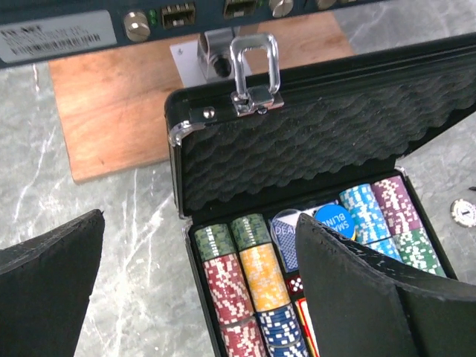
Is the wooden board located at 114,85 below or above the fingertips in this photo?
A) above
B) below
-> A
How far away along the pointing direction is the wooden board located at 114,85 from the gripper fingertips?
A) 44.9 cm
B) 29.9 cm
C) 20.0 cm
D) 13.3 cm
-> B
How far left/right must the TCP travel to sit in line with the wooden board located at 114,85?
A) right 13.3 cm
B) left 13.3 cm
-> B
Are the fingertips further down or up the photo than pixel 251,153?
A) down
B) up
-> A
